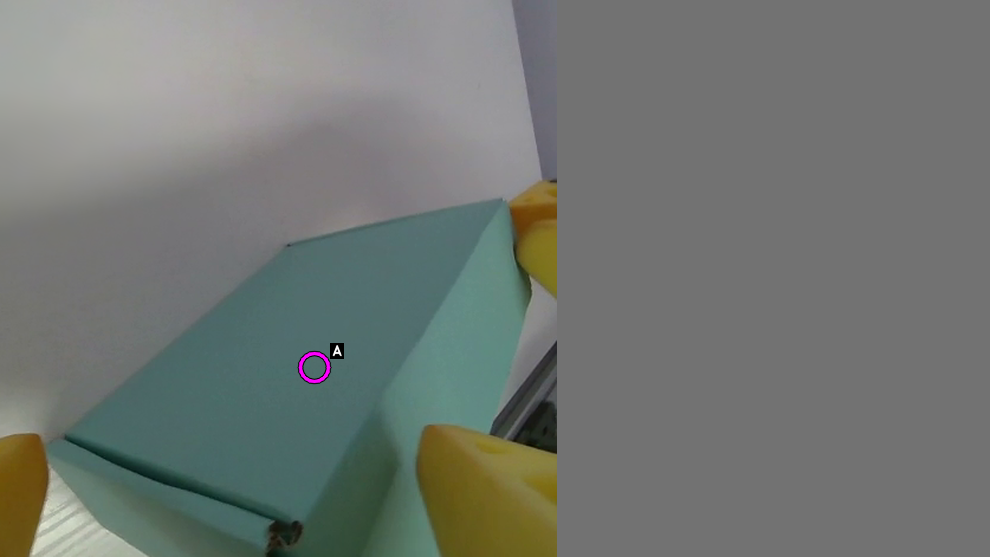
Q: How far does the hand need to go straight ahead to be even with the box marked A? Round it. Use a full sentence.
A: Along where the gripper points, the separation between its tips and the box marked A is 3 cm.
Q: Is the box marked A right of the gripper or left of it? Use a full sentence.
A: With the gripper as reference, the box marked A sits to the right.
